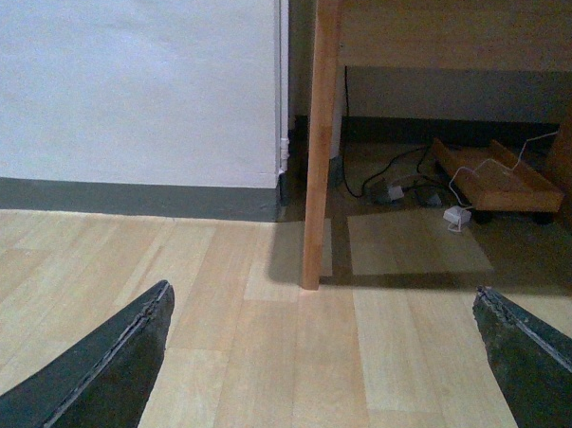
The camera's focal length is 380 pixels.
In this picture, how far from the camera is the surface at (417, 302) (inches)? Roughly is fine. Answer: 32 in
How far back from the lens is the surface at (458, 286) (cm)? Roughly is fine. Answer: 87 cm
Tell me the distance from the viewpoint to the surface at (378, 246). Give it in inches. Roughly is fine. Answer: 40 in
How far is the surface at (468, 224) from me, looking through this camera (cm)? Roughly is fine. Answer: 109 cm
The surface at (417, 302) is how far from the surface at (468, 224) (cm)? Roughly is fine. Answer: 40 cm
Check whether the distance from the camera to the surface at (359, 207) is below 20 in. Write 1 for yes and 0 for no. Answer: 0
